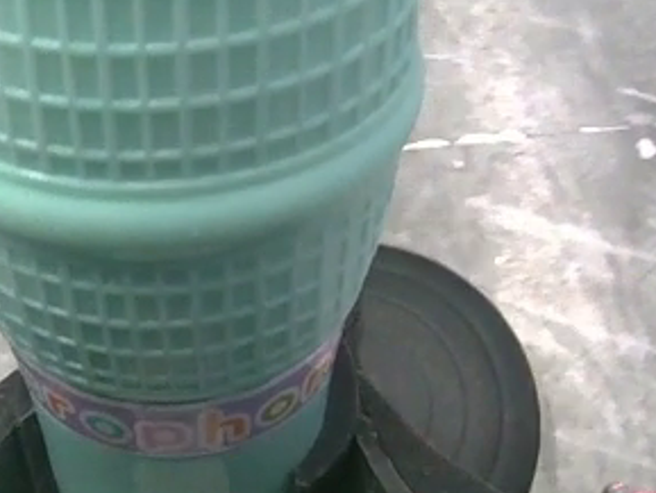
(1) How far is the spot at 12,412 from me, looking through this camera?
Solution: 0.118 metres
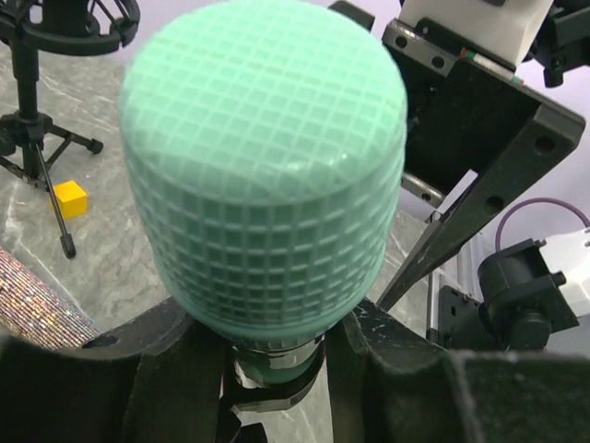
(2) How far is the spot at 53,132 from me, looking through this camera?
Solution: 0.397 metres
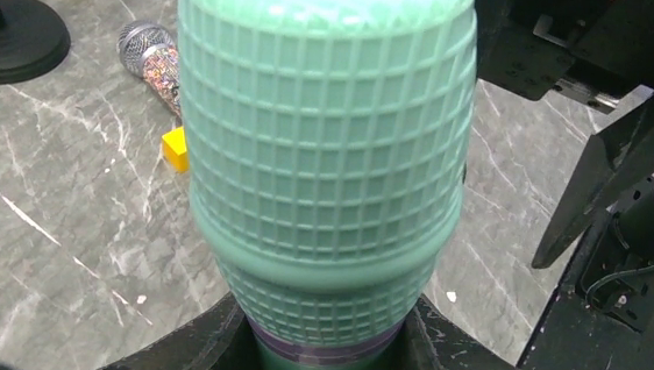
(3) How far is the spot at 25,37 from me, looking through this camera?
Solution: 0.477 metres
